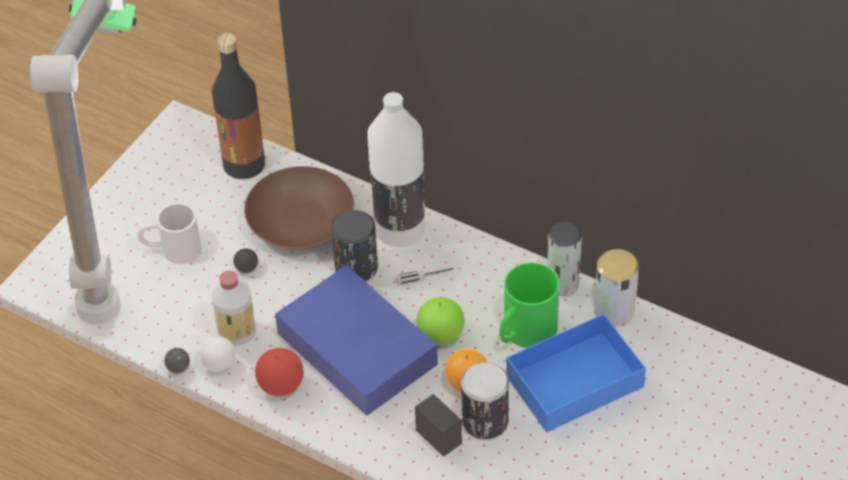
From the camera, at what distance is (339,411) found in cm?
319.6

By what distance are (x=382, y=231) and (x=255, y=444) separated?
3.009 ft

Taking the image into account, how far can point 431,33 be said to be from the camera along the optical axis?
3.723m

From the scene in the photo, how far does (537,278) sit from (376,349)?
11.36 inches

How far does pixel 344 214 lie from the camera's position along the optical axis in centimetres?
332.1

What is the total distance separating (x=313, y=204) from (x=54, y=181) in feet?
4.445

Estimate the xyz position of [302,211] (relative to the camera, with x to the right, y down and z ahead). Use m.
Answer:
(-0.209, -0.049, 3.470)

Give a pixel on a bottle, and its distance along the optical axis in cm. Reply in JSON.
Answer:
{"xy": [233, 309], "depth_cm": 321.7}

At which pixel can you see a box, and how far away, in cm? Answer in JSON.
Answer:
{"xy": [438, 425], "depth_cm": 309.3}

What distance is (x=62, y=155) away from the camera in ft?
10.150

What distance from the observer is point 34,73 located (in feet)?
9.816

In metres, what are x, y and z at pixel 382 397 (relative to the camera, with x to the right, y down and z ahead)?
(-0.066, 0.249, 3.187)

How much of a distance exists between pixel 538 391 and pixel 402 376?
21.8 cm

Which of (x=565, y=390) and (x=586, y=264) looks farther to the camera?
(x=586, y=264)

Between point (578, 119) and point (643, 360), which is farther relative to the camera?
point (578, 119)

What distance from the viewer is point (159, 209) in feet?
11.443

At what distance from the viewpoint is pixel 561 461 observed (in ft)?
10.242

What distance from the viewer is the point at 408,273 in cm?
335.7

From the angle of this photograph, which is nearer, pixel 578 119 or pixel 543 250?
pixel 578 119
